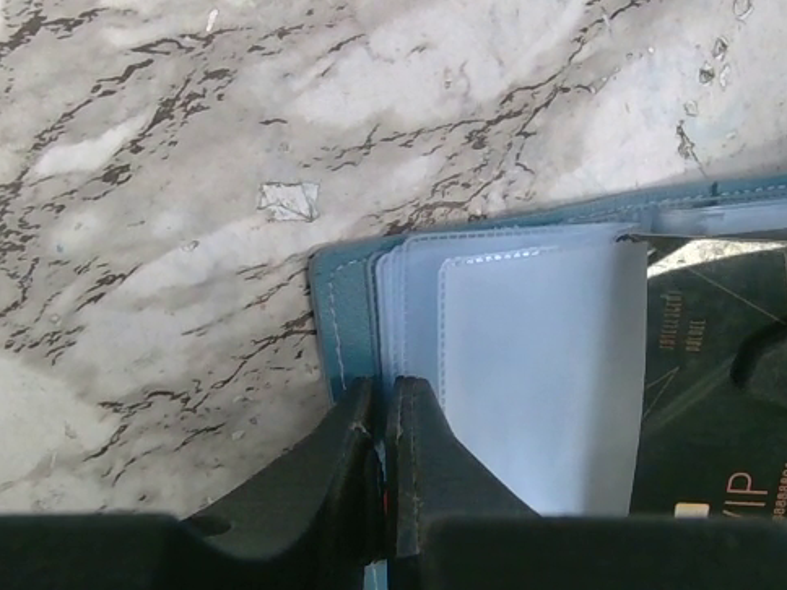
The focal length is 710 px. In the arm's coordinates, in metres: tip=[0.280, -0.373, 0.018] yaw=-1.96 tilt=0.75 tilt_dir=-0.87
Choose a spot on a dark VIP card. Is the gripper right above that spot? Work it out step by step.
Dark VIP card: at (730, 286)
Where the gripper would land: (373, 382)
Offset right in the image ≈ 0.077 m
Offset up in the image ≈ 0.021 m
Image right, in the arm's axes = (cos(yaw), sin(yaw)) = (cos(-1.96), sin(-1.96)) = (-0.379, -0.925)
Image up, in the arm's axes = (-sin(yaw), cos(yaw)) = (0.925, -0.379)
Move = offset right · image right + offset up · image up = 0.077 · (-0.379, -0.925) + 0.021 · (0.925, -0.379) = (-0.010, -0.079) m
New position = tip + move = (0.280, -0.373) + (-0.010, -0.079) = (0.270, -0.452) m
Length of the move = √((-0.010)² + (-0.079)²) = 0.080 m
Lined up (within 0.02 m)? 0.080 ≥ 0.02, so no
